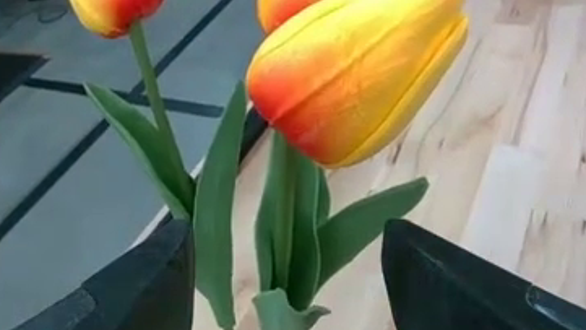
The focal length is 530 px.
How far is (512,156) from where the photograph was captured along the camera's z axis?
0.495m

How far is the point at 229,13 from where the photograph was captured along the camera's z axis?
2729 mm

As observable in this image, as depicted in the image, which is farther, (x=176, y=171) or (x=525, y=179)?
(x=525, y=179)

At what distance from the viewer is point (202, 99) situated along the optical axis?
7.197 ft

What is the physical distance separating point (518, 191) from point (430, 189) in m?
0.071

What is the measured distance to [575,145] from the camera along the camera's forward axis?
0.493 meters

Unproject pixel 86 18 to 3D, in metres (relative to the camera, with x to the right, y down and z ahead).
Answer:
(-0.065, -0.046, 0.159)

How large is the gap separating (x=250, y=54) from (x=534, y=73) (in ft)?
6.289

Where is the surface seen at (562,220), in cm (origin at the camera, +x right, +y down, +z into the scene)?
(21.1, 4.3, 43.7)

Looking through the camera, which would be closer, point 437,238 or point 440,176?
point 437,238

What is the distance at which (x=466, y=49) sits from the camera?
2.063 feet

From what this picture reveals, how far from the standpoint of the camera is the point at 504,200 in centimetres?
46.1

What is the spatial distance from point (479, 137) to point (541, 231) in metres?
0.120

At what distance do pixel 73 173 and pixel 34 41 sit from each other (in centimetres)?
135.9

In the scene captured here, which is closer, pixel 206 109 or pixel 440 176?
pixel 440 176

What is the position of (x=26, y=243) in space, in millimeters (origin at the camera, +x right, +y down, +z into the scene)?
(-914, 268, 1722)

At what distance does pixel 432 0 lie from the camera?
0.096 meters

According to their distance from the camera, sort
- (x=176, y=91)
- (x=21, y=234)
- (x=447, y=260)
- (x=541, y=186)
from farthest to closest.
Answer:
(x=176, y=91) → (x=21, y=234) → (x=541, y=186) → (x=447, y=260)

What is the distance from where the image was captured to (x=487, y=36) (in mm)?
641

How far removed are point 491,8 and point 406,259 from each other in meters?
0.667

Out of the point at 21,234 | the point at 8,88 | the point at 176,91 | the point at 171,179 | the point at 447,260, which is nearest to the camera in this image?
the point at 447,260

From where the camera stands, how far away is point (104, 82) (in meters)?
2.418

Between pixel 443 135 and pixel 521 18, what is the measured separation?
9.08 inches
